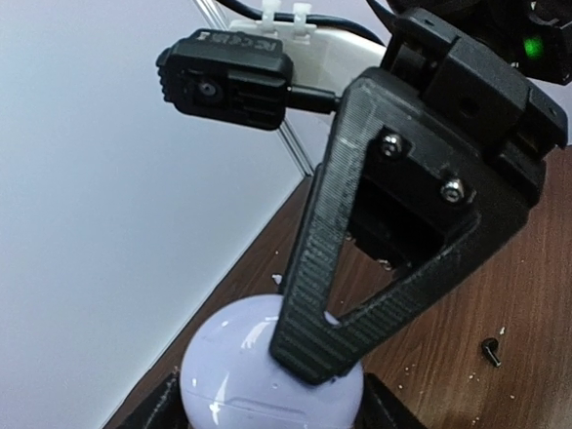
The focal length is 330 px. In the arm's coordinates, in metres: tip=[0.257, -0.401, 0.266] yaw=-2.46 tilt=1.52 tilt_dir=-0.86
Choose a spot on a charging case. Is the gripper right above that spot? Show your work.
Charging case: pixel (241, 387)
Going straight down, the gripper lands at: (271, 390)
Gap right in the image ≈ 0.003 m
Gap up in the image ≈ -0.013 m
Image right, in the arm's axes = (cos(yaw), sin(yaw)) = (cos(-2.46), sin(-2.46)) = (-0.777, -0.630)
Image up, in the arm's axes = (-sin(yaw), cos(yaw)) = (0.630, -0.777)
Move = gap right × image right + gap up × image up = 0.003 × (-0.777, -0.630) + (-0.013) × (0.630, -0.777) = (-0.011, 0.008) m
Target = tip + move = (0.257, -0.401) + (-0.011, 0.008) = (0.246, -0.393) m
Length of the move = √((-0.011)² + 0.008²) = 0.014 m
Lined up (within 0.02 m)? 0.014 < 0.02, so yes
